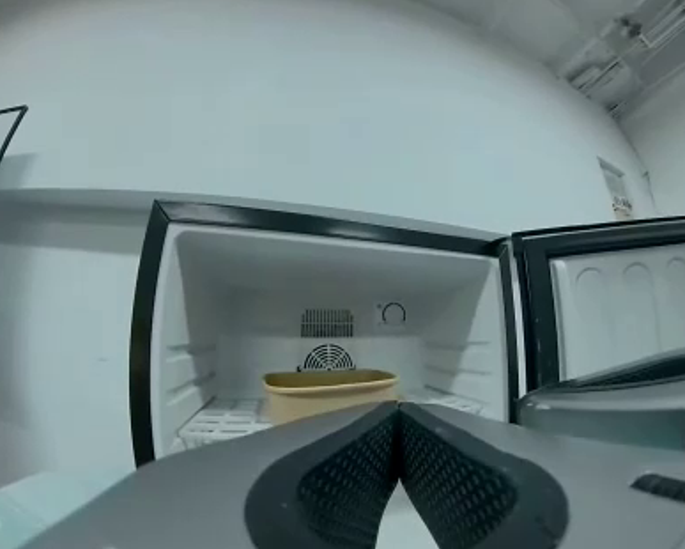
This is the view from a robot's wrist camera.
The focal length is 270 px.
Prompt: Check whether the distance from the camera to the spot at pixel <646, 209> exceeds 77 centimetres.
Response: yes

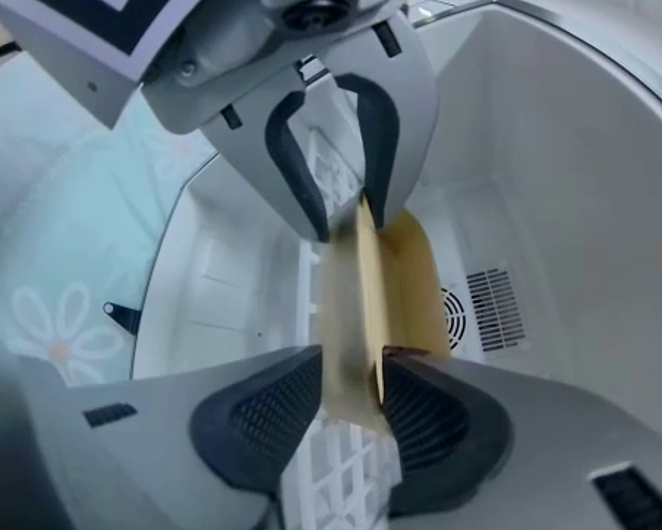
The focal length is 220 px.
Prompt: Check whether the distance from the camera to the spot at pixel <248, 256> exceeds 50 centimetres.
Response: no

